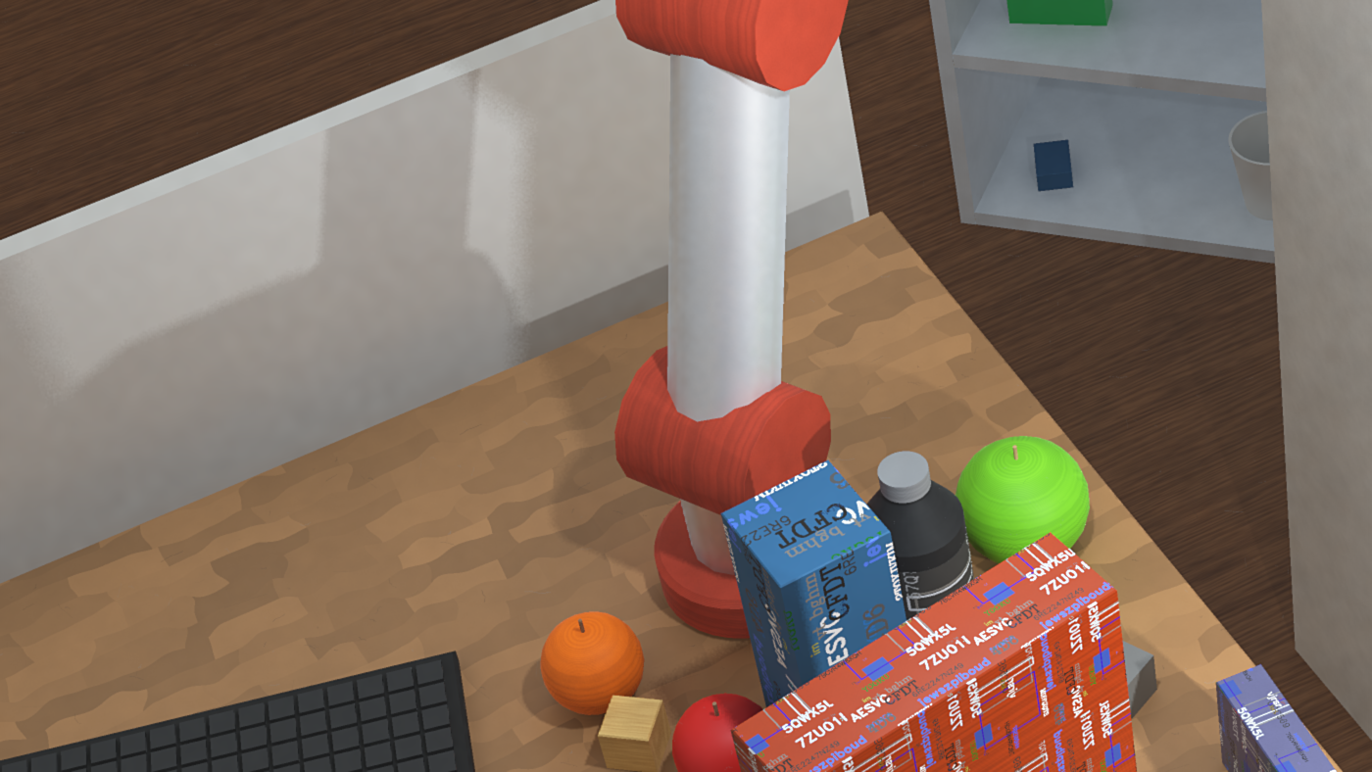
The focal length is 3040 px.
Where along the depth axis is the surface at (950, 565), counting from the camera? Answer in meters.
1.80 m
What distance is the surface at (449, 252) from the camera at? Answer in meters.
2.11 m
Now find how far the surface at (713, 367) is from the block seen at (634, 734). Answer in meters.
0.22 m
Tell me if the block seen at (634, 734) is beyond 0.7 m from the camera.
yes
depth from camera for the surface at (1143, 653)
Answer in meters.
1.79 m
